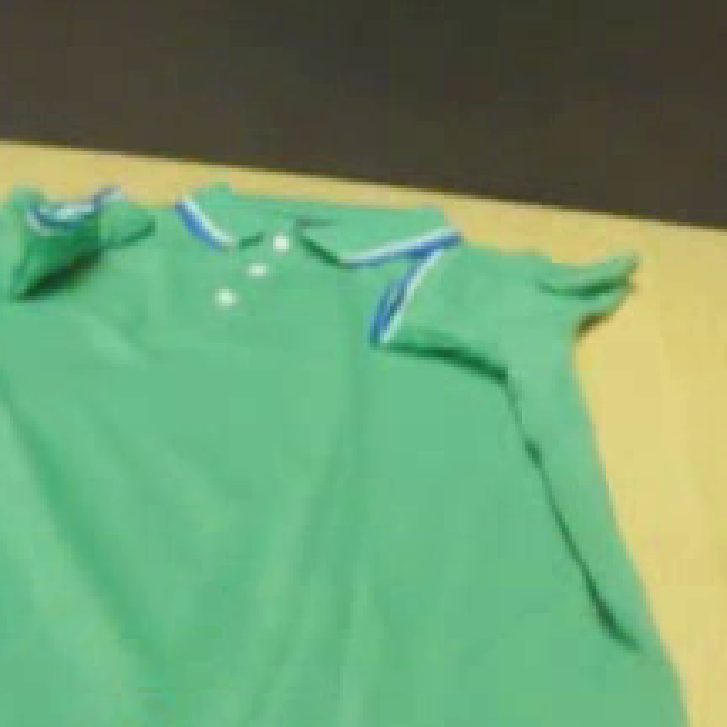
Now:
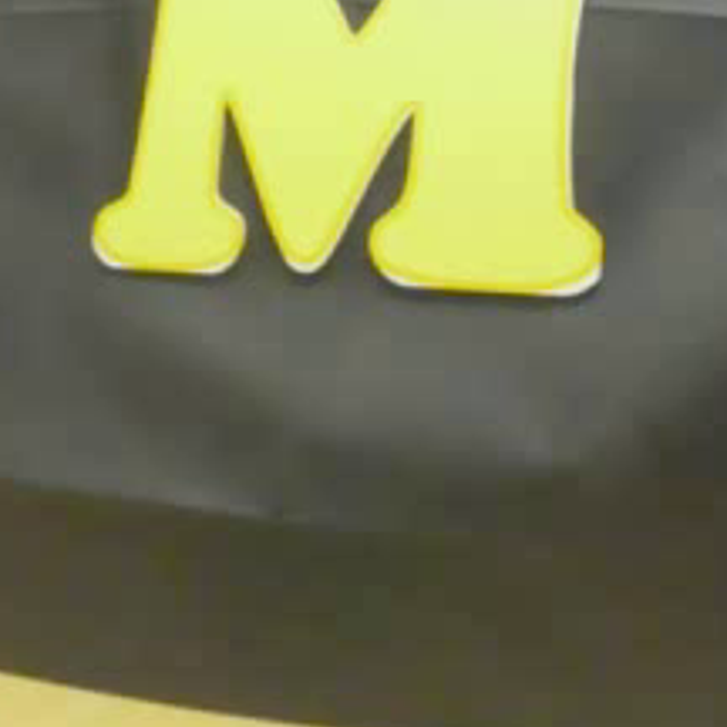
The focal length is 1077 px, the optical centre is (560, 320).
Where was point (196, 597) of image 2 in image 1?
[307, 57]
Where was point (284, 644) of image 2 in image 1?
[386, 104]
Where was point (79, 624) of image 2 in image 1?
[186, 95]
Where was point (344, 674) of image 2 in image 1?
[441, 136]
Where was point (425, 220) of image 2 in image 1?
out of view
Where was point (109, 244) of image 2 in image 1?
out of view
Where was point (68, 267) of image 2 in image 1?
out of view
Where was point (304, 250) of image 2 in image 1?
out of view
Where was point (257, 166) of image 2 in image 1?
out of view
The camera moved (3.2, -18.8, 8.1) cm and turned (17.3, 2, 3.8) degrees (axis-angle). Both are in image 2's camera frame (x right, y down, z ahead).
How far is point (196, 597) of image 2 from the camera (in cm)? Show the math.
In image 1: (307, 57)
Lens distortion: too large to triangulate
Estimated depth ≈ 68.7 cm
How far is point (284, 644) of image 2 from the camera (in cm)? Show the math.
In image 1: (386, 104)
Lens distortion: too large to triangulate
Estimated depth ≈ 69.3 cm
